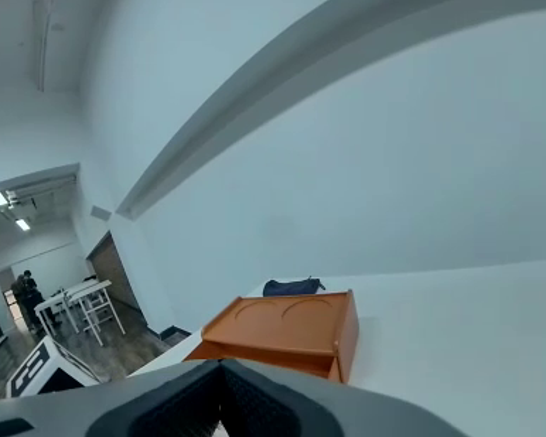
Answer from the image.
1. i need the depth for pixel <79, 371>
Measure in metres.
0.1 m
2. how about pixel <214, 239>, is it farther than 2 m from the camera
no
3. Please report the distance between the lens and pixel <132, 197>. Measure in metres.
1.6 m
